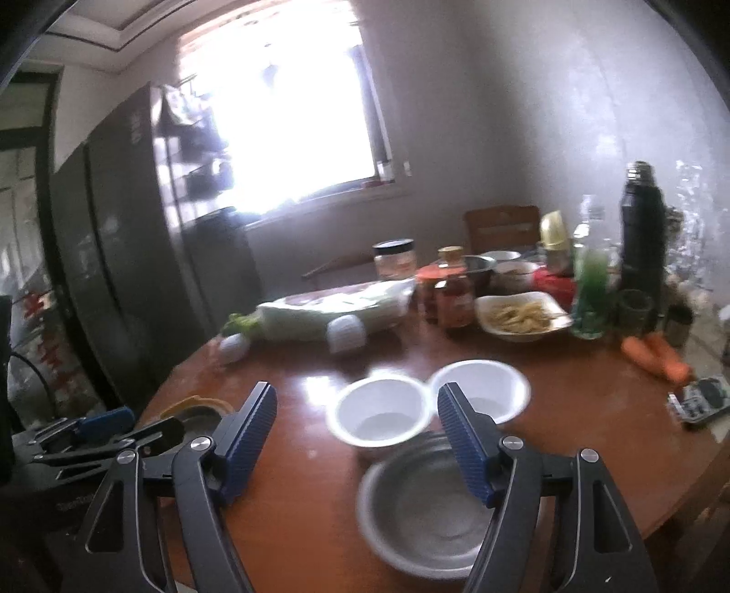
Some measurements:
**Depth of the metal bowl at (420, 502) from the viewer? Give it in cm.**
21.3

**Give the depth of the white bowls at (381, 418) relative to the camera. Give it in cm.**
32.8

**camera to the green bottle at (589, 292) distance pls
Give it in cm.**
33.7

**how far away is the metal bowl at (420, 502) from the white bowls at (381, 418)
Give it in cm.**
12.7

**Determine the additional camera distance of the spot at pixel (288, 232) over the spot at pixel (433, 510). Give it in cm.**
126.4

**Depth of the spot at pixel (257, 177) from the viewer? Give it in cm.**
143.9

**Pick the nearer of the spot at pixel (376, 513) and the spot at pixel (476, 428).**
spot at pixel (476, 428)

